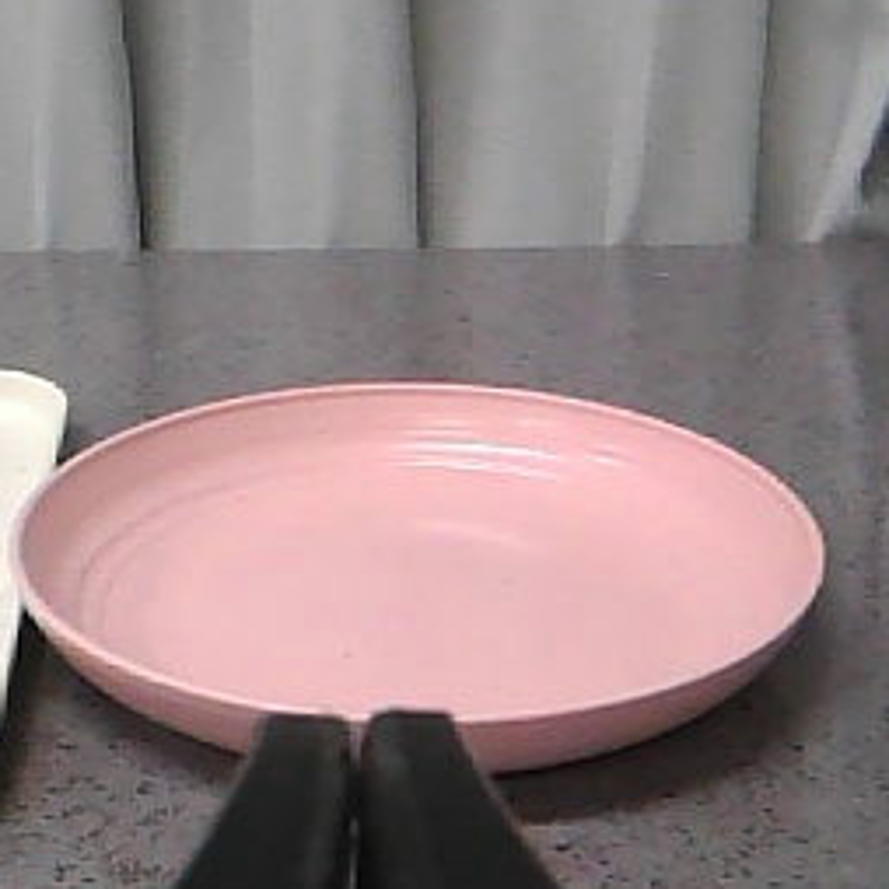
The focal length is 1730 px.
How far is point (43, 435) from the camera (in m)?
0.542
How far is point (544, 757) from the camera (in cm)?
35.7
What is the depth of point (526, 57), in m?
0.791
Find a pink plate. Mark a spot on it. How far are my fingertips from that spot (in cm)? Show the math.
Where the fingertips would meet: at (362, 840), depth ~ 12.0 cm
Pink plate: at (414, 554), depth ~ 46.4 cm
Ahead = object depth - fingertip depth = 46.4 - 12.0 = 34.4 cm
Right of the fingertips ~ 1.4 cm
Down from the fingertips ~ 1.0 cm
Distance = sqrt(ahead**2 + right**2 + down**2) = sqrt(34.4**2 + 1.4**2 + 1.0**2) = 34.4 cm
